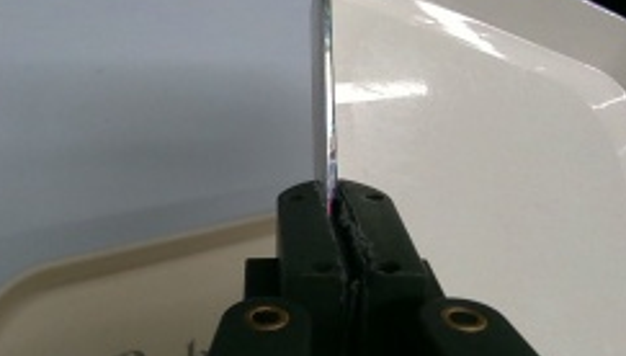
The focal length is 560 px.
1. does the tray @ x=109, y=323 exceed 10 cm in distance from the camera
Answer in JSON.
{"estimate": true}
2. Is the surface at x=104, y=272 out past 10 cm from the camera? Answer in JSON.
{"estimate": true}
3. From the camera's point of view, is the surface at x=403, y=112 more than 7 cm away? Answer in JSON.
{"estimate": true}
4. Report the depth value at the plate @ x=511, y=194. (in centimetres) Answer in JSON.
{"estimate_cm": 16.5}
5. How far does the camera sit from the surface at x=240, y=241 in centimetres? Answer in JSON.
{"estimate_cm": 25.4}
